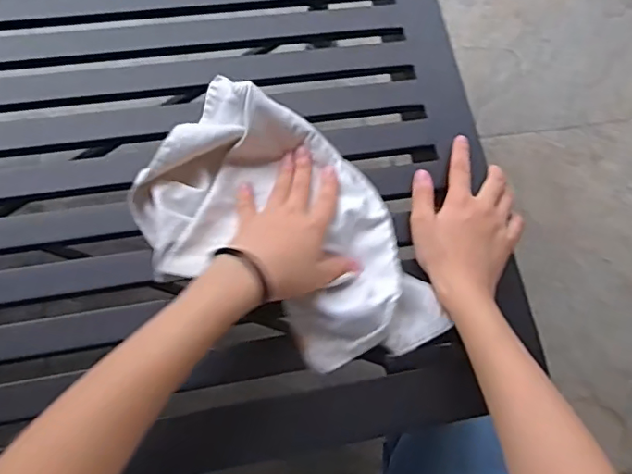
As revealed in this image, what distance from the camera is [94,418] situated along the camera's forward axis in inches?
14.01

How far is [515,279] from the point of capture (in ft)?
1.670

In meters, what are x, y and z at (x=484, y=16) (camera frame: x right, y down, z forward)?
(0.324, -0.424, 1.040)

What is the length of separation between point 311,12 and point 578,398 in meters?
0.706

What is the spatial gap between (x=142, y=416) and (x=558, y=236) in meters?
0.789

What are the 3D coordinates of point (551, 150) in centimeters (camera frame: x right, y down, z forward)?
(42.0, -15.4, 95.9)

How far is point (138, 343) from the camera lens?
0.378m

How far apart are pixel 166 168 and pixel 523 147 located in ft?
2.324

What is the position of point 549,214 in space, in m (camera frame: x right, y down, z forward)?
(0.409, -0.040, 0.945)

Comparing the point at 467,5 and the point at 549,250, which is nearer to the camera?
the point at 549,250

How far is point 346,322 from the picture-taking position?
0.453 m

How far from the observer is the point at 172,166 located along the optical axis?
0.477 metres

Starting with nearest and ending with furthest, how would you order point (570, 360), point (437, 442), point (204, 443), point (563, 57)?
point (204, 443) → point (437, 442) → point (570, 360) → point (563, 57)

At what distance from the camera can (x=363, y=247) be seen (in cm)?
49.0

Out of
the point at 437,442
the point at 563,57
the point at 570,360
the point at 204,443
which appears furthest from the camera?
the point at 563,57

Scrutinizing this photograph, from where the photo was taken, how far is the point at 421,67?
22.45 inches

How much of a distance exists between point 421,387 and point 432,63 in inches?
13.01

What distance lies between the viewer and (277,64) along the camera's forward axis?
1.936 ft

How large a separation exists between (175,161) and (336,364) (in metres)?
0.224

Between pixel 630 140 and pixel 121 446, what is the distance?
39.15 inches

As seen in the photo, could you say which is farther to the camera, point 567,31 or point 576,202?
point 567,31

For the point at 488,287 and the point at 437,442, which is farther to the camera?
the point at 437,442

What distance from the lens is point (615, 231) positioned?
3.112 feet
